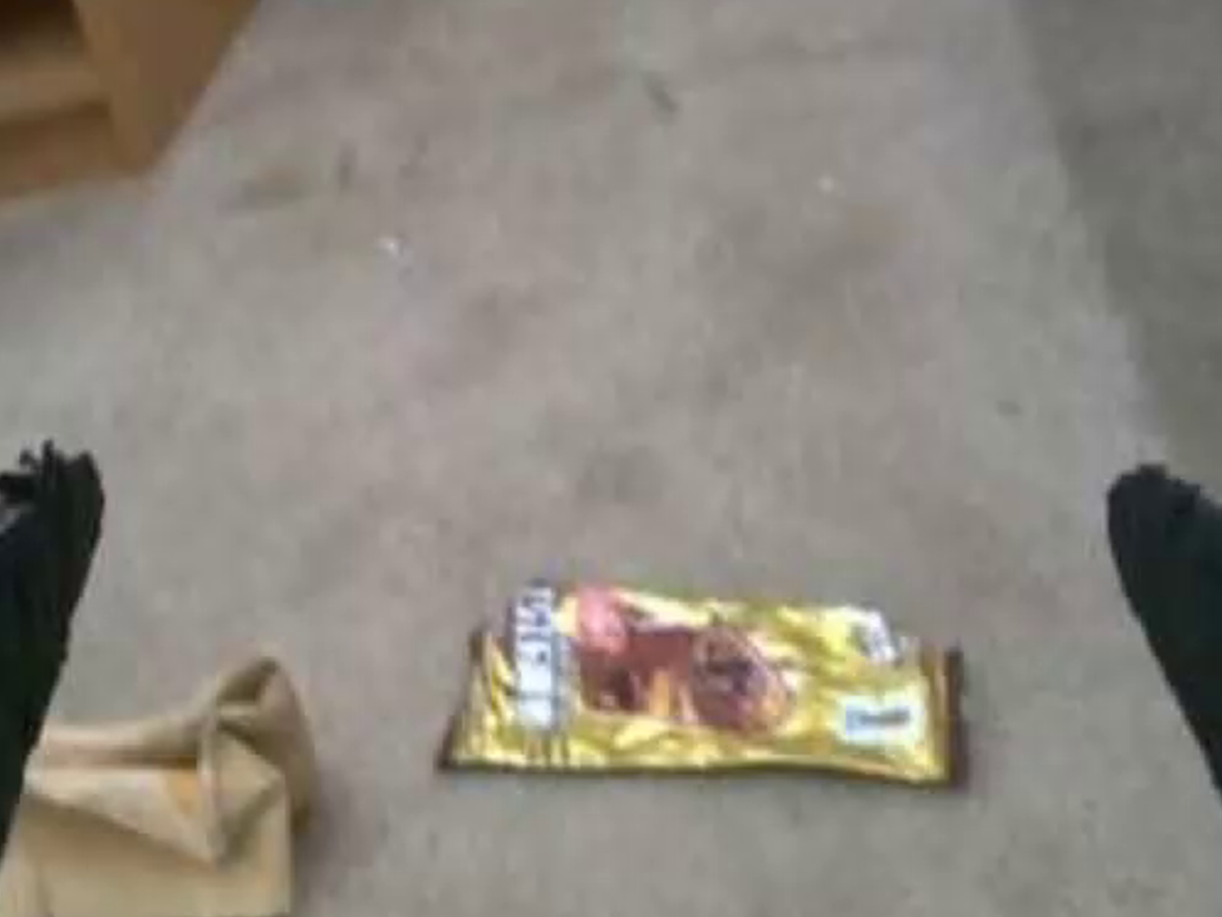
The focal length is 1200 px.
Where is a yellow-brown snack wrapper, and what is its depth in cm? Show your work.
Pixel: (603, 679)
Edges: (468, 674), (957, 692)
Size in the image = √((957 − 468)² + (692 − 674)²) = 489 px
Actual size ≈ 19.9 cm
Distance = focal length × actual size / size in the image = 1200 × 19.9 / 489 = 48.8 cm
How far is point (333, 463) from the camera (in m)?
0.670
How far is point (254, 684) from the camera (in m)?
0.472
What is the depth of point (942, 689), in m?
0.458
